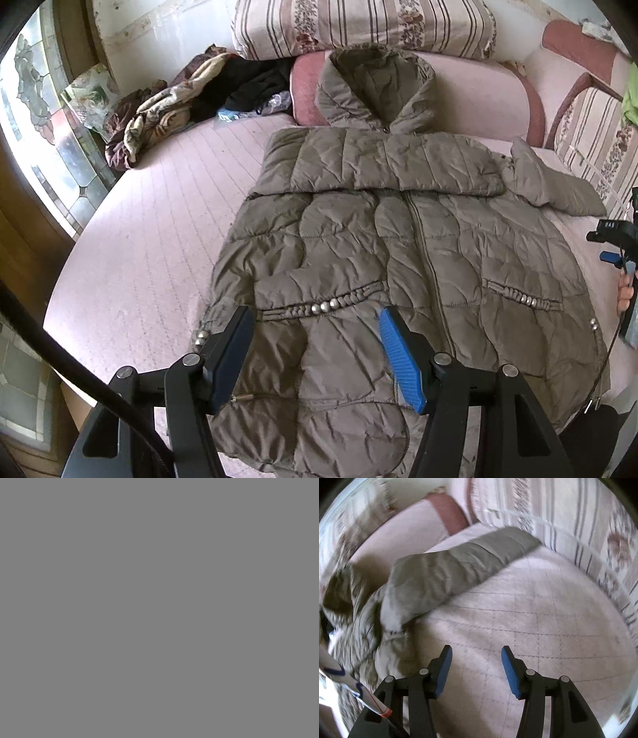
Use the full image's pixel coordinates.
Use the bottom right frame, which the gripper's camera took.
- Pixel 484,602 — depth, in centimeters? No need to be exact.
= 22
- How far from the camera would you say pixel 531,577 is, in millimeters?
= 220
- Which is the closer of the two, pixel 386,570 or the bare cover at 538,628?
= bare cover at 538,628
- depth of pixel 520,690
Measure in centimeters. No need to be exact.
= 6
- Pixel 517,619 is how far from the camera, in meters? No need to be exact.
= 0.19
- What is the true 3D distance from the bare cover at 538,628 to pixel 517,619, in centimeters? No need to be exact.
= 4
